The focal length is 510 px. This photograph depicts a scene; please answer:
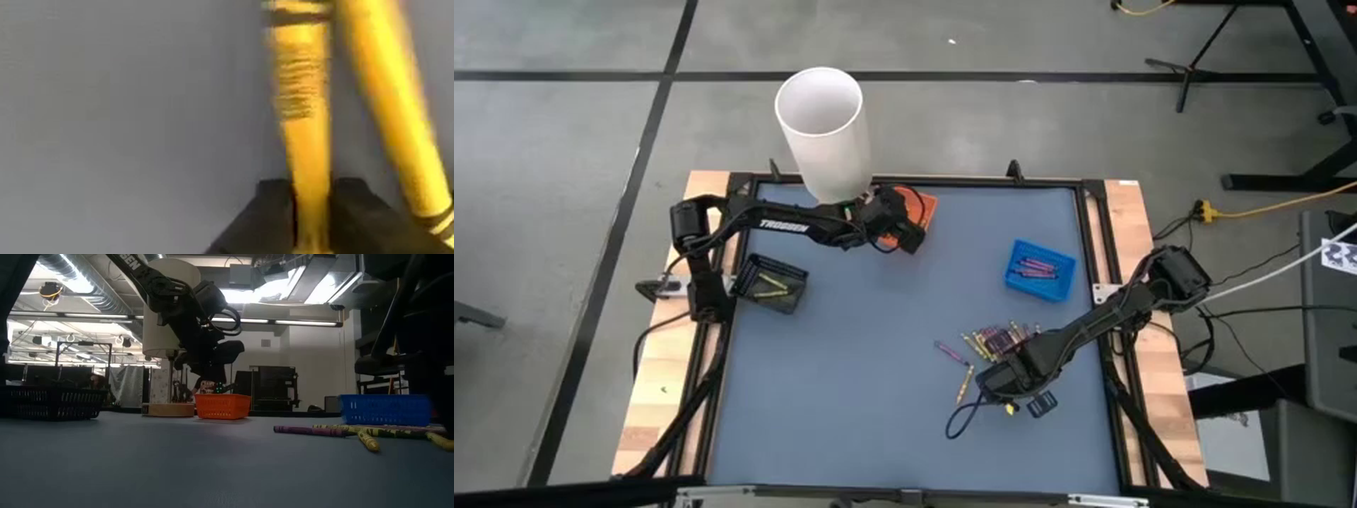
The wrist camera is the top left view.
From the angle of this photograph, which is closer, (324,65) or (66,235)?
(324,65)

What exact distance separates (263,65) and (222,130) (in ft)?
0.048

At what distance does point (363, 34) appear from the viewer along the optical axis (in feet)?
0.258

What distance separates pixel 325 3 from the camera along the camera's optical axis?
79 millimetres

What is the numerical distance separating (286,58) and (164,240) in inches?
1.87

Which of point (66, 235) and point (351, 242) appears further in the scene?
point (66, 235)

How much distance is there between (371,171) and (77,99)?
0.056 m

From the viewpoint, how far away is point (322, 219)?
9.5 cm

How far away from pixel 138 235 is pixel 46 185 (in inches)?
0.81

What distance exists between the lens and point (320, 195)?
93mm

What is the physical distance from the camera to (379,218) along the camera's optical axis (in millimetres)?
84

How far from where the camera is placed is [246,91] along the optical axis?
0.302ft

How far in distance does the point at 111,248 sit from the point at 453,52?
0.251ft

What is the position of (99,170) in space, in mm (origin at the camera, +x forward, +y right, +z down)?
(100, -24, 8)

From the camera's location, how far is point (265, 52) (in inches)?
3.50

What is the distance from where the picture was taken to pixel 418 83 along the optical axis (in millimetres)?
89

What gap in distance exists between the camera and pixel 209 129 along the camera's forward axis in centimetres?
9.5

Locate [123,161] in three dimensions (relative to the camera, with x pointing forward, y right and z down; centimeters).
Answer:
(9.9, -2.0, 0.6)

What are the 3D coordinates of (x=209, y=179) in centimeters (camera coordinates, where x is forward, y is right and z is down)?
(9.9, -0.3, 1.0)

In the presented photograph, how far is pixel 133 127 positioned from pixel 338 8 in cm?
4.3
